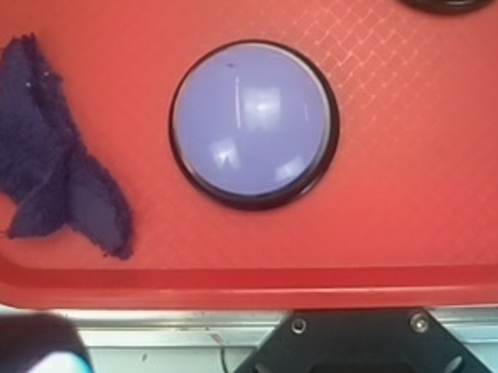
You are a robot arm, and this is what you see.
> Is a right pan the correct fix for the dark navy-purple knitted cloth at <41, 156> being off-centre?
No.
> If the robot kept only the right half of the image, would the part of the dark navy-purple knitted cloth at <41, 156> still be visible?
No.
